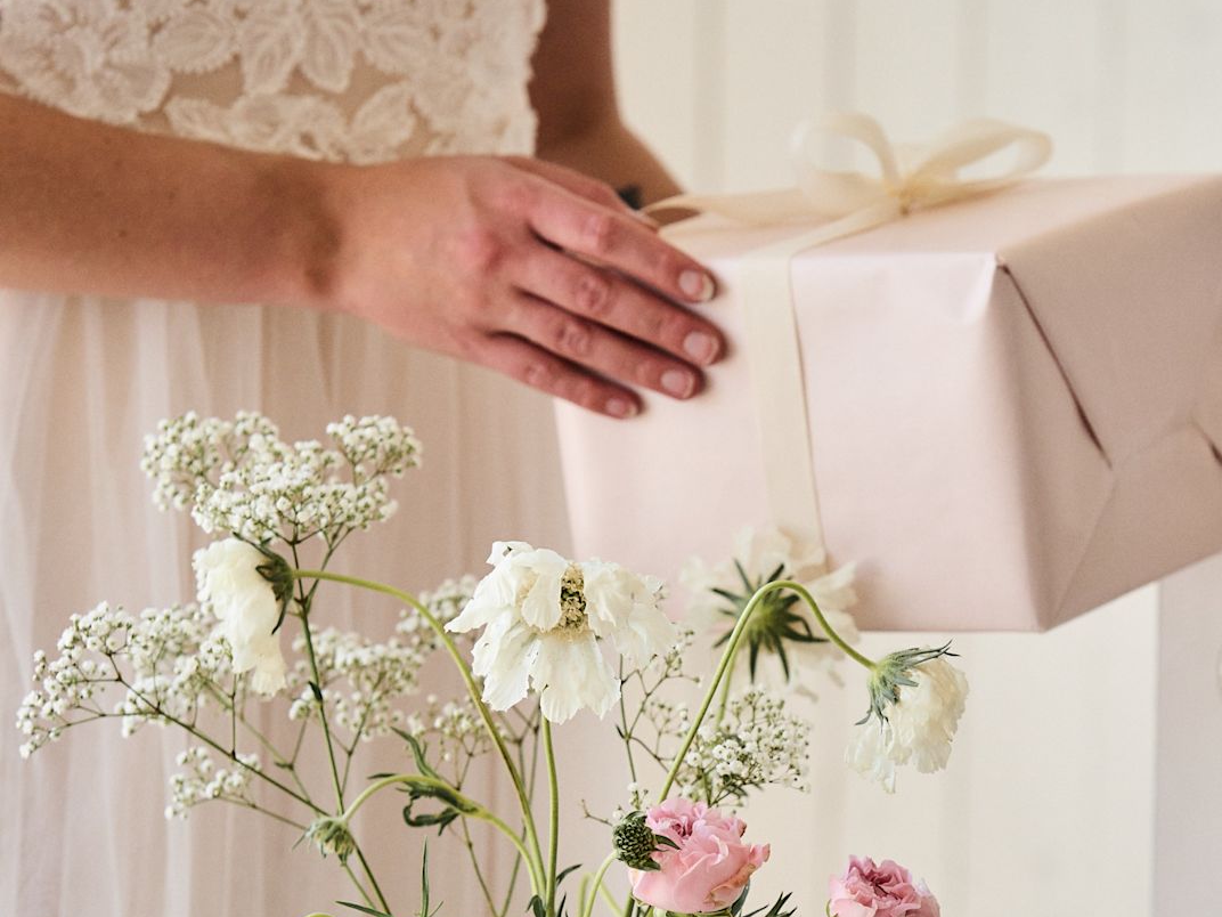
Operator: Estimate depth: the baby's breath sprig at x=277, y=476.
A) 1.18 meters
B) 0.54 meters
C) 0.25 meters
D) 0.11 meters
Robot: A) 1.18 meters
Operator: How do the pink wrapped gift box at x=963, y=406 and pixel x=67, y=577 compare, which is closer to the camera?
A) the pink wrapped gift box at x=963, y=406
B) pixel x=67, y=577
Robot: A) the pink wrapped gift box at x=963, y=406
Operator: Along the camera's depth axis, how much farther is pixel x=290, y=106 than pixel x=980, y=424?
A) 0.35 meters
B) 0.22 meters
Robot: A) 0.35 meters
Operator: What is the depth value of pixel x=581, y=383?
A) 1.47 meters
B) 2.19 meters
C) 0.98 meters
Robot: A) 1.47 meters
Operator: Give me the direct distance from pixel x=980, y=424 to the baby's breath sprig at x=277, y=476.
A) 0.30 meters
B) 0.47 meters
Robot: A) 0.30 meters
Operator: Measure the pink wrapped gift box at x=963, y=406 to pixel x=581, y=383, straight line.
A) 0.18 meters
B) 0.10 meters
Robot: A) 0.18 meters
